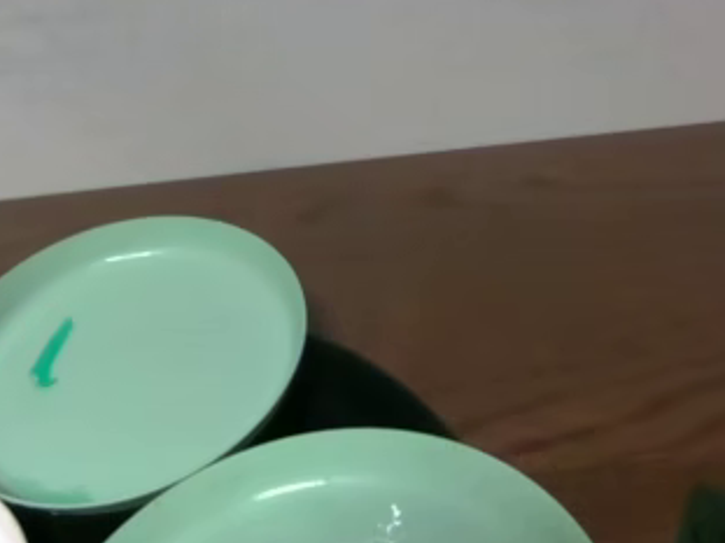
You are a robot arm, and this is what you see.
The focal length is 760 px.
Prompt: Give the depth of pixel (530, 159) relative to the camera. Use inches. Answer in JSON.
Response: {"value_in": 23.6}

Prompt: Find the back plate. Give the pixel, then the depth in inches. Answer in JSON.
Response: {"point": [122, 360], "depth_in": 14.8}

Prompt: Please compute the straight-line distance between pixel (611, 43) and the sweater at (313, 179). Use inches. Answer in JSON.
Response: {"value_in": null}

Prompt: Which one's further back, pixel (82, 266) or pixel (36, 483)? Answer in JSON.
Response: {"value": "pixel (82, 266)"}

